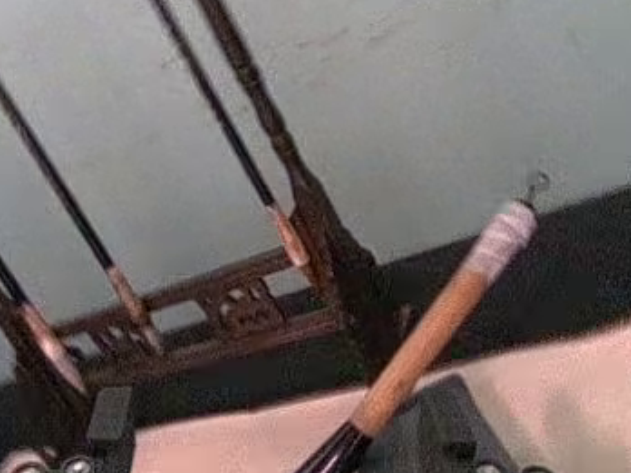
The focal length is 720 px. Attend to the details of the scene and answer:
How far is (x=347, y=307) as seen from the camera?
1.291ft

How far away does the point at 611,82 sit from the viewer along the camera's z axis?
482 mm

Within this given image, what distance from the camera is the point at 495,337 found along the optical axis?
43.3 centimetres

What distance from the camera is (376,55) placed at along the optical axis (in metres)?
0.505

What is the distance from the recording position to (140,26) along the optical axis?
1.751ft

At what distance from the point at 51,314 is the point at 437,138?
1.403 feet

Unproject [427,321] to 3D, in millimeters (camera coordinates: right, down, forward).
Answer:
(46, 35, 308)

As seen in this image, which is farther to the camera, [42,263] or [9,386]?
[9,386]

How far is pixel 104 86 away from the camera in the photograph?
56.7 cm

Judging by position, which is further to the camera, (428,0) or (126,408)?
(428,0)

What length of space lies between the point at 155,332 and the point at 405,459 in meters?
0.199

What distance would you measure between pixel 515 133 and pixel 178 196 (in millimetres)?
276

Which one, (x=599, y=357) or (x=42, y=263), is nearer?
(x=599, y=357)

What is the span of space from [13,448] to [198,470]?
0.254 meters

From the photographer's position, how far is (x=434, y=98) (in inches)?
20.18

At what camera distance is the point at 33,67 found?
57.3 centimetres

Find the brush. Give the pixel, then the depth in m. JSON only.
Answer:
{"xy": [421, 350], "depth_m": 0.306}

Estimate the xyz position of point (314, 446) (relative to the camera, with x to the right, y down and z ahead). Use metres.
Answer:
(-0.001, 0.120, 0.421)
